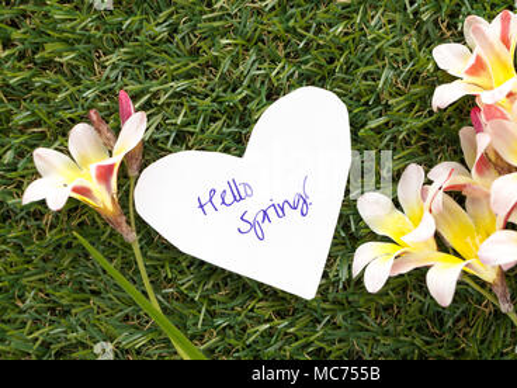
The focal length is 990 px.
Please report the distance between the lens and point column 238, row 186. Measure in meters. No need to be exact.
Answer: About 0.45m.
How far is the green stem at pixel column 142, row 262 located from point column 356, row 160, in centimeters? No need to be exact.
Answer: About 11cm.
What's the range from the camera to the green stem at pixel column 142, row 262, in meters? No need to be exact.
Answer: About 0.45m.
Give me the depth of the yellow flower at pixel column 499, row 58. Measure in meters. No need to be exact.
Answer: About 0.41m.
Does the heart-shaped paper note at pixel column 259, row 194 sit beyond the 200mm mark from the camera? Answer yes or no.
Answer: Yes.
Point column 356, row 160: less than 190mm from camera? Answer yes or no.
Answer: No.
